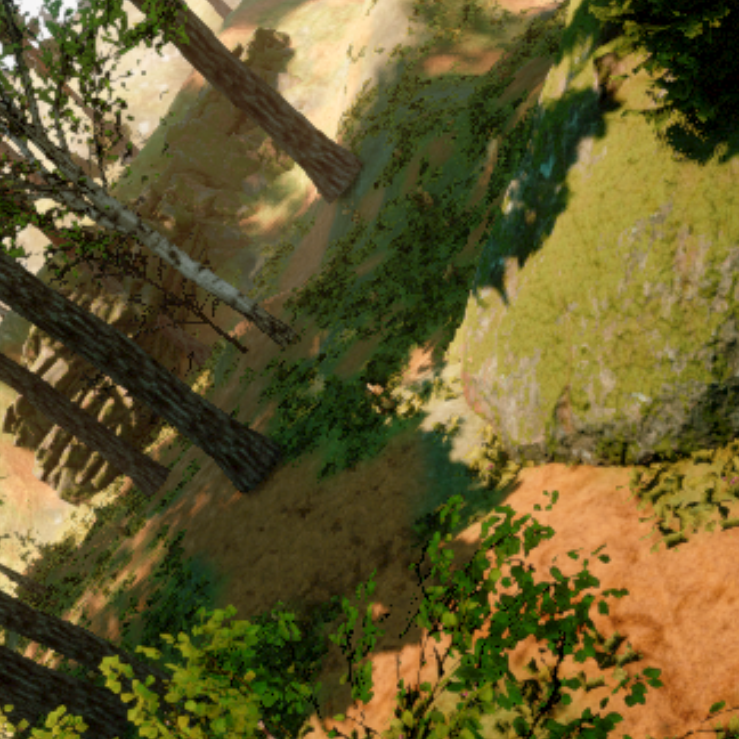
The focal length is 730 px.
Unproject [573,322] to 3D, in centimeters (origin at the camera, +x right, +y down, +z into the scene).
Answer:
(305, -62, 1125)

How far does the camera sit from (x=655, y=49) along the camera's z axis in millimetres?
10104

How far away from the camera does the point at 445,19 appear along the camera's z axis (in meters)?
33.8

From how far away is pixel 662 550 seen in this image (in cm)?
925

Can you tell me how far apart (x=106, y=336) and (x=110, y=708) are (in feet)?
28.0

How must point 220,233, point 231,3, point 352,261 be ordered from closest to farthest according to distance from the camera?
point 352,261, point 220,233, point 231,3

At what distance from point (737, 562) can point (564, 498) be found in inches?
112

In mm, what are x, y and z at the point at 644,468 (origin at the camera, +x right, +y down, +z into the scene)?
(3887, 1464, 10344)

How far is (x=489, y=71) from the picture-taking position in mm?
31639

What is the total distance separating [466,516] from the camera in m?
12.4

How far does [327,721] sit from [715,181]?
9.40 metres

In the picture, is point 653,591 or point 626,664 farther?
point 653,591

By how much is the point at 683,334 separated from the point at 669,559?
2906 mm

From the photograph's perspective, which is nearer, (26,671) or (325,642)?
(325,642)

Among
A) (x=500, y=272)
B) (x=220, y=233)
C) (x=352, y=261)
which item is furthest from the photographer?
(x=220, y=233)

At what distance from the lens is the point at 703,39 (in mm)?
9822

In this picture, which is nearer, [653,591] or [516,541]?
[516,541]

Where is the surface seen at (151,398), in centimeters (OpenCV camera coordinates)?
(-531, 79, 1768)

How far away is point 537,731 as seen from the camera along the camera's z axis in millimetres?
8216

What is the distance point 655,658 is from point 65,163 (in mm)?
20292

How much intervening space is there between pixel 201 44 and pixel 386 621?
79.0ft

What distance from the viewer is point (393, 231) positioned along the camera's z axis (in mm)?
25183

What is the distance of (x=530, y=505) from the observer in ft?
36.8
